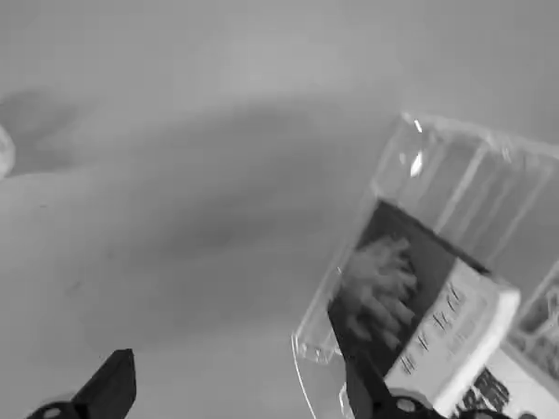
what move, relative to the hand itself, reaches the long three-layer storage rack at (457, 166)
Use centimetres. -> Right: 22.6 centimetres / up: 9.0 centimetres / forward: 25.9 centimetres.
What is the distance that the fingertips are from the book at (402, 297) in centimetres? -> 21.2 centimetres.
